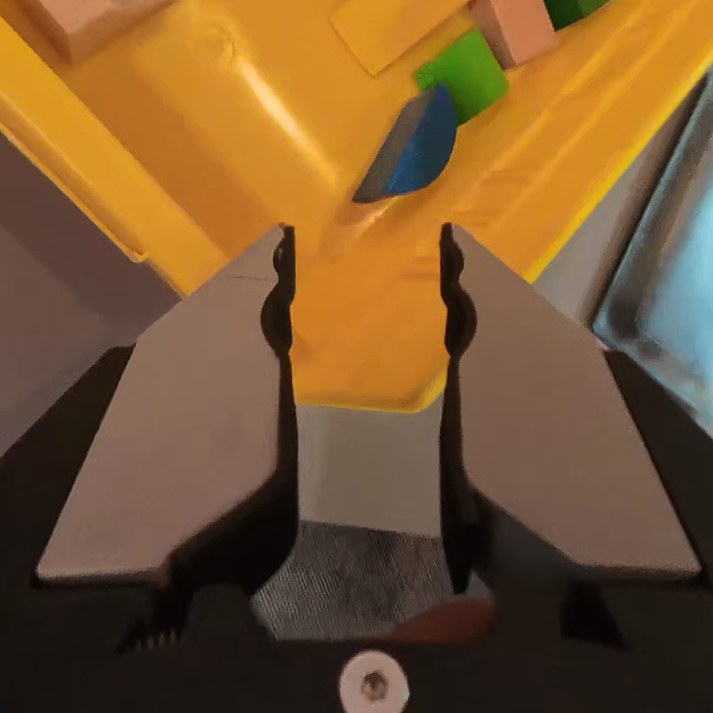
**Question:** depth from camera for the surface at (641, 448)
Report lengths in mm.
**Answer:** about 78 millimetres

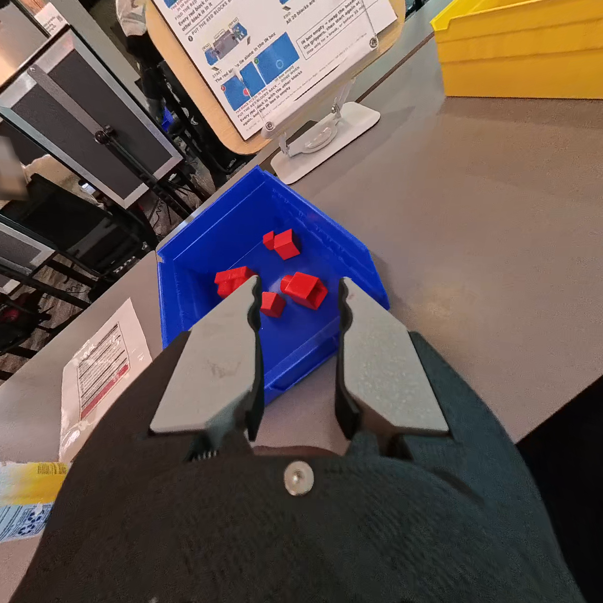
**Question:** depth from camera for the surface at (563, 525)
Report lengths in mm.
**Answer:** about 218 millimetres

